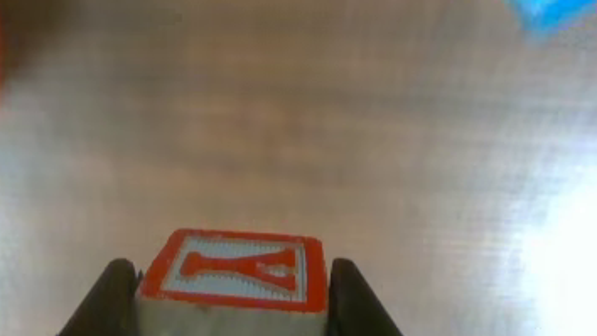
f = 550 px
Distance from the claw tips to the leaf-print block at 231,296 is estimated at 1.7 cm.
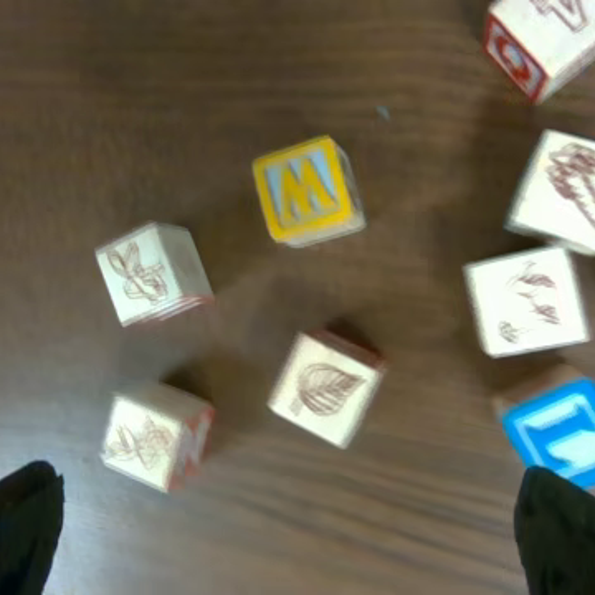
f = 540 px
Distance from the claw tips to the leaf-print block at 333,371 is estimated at 9.5 cm.
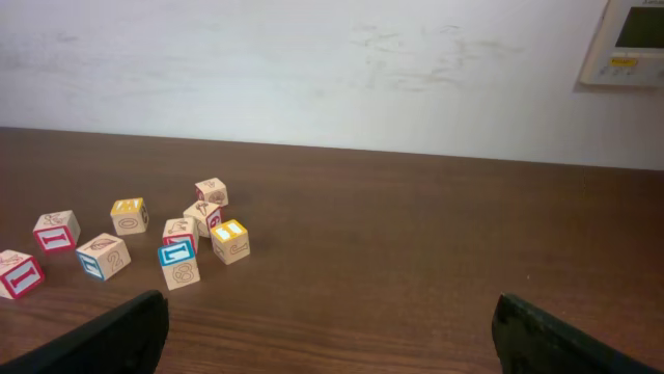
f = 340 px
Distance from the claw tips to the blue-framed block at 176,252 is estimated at 27.1 cm.
